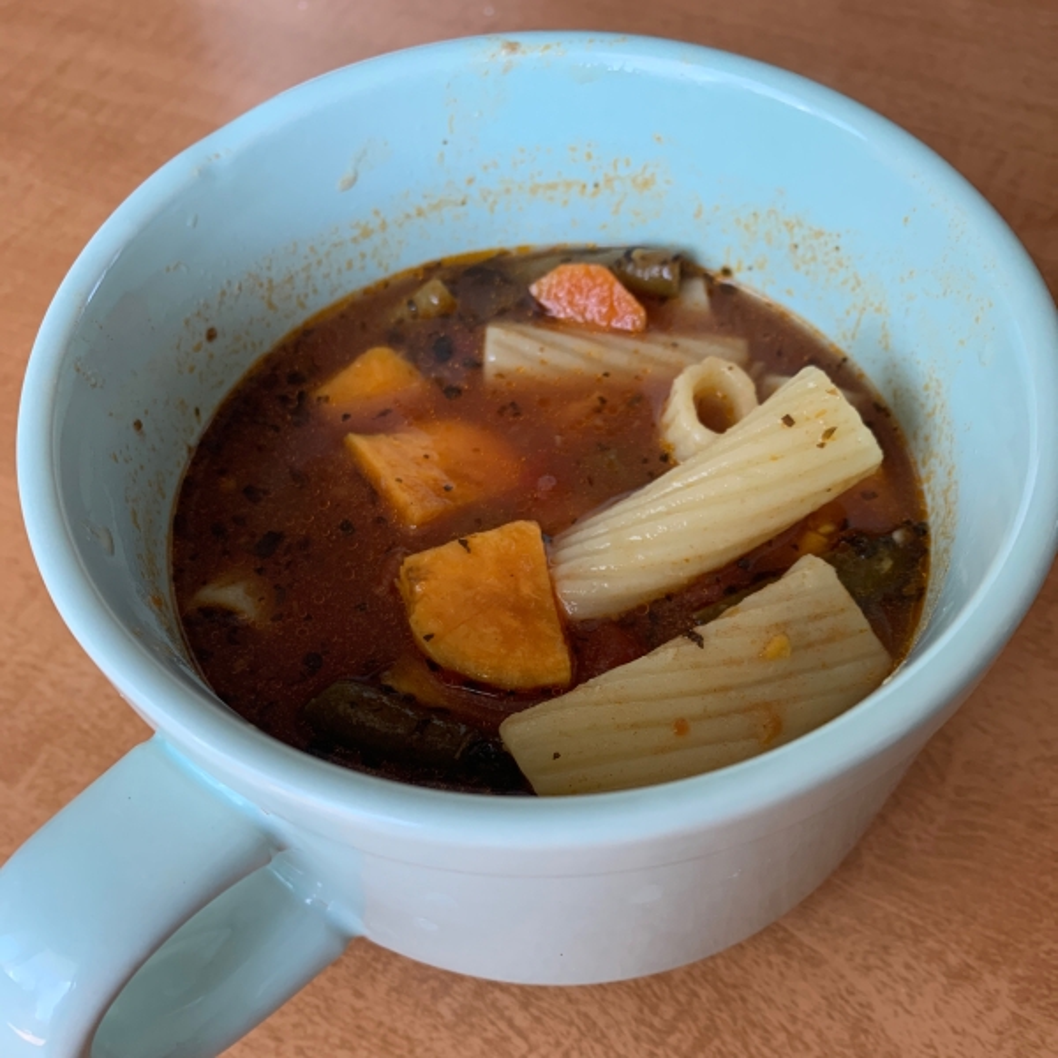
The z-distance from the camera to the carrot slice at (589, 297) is twenty-five centimetres.
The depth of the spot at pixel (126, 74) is thirty-one centimetres.
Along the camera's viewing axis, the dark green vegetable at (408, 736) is twenty centimetres out.
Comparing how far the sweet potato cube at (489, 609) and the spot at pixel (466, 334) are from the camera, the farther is the spot at pixel (466, 334).
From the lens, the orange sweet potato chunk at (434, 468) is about twenty-three centimetres away.
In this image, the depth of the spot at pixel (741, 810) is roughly sixteen centimetres.
